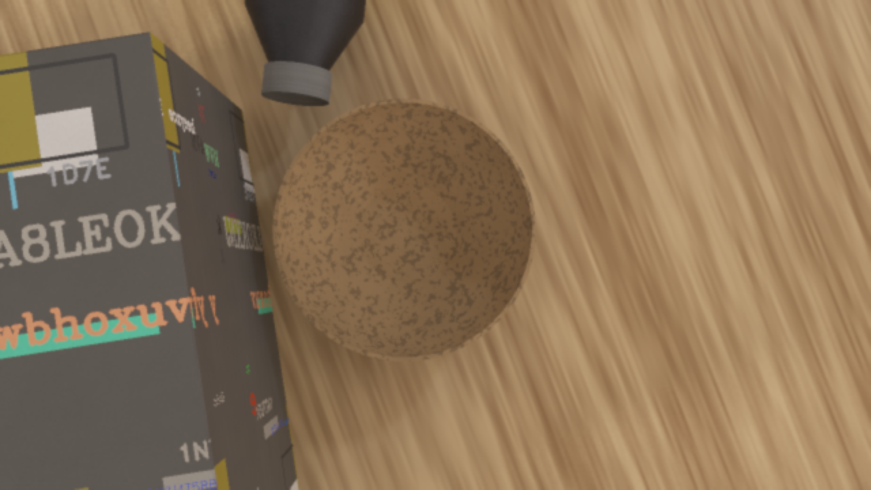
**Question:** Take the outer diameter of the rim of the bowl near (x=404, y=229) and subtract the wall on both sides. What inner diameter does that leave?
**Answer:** About 10.9 cm.

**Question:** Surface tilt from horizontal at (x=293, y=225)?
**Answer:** About 56 degrees.

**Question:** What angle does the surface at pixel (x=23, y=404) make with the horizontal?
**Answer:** About 0 degrees.

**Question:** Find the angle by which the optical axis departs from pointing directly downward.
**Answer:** About 2 degrees.

